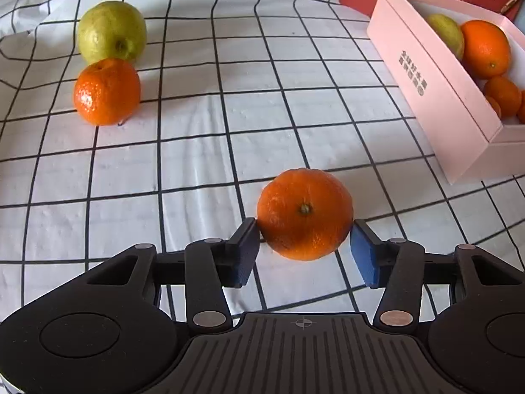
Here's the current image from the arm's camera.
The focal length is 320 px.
<question>If the lemon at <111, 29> should be pushed away from the mandarin at <305, 208>, do the fingers go on its right or left side in the camera image?</question>
<answer>Right</answer>
<question>Viewed from the camera, which direction does the mandarin at <305, 208> move if it trades places with the lemon: left or right?</question>
<answer>Left</answer>
<question>If you kept only the pixel columns with index below width / 2, would the part of the pink box at <474, 146> still be visible?</question>
<answer>No</answer>
